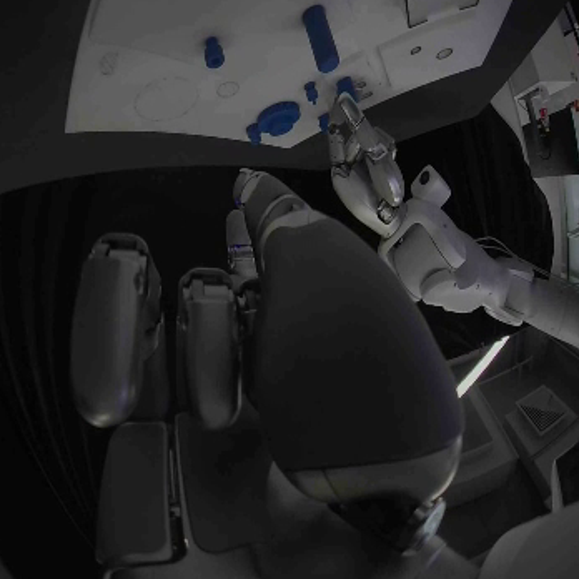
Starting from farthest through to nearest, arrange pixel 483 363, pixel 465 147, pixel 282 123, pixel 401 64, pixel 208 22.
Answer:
pixel 483 363
pixel 465 147
pixel 282 123
pixel 401 64
pixel 208 22

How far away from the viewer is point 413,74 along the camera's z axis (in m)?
0.215

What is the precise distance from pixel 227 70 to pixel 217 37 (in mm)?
37

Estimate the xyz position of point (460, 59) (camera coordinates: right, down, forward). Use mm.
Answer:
(234, -239, 178)

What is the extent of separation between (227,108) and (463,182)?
1360mm

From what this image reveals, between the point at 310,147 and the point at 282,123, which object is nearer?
the point at 282,123

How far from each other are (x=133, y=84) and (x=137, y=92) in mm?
12

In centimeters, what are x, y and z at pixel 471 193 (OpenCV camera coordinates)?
(107.1, -41.2, 99.1)

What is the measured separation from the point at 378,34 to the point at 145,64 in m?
0.211

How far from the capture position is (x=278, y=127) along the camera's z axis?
0.892 feet

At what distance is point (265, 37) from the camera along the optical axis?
116 mm

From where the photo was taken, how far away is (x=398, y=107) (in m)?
0.344

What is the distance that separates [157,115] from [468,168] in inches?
58.74

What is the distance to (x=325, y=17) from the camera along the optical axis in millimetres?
102

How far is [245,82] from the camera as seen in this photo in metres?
0.181

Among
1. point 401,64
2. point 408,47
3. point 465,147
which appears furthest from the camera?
point 465,147

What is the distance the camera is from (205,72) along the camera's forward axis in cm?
14.7

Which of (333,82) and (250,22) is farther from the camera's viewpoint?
(333,82)

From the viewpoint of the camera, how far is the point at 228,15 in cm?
8.9

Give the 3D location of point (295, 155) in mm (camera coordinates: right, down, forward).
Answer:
(15, -264, 507)

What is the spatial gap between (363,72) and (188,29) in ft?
0.669

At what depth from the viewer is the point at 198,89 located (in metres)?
0.164

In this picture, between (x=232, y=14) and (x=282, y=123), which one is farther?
(x=282, y=123)
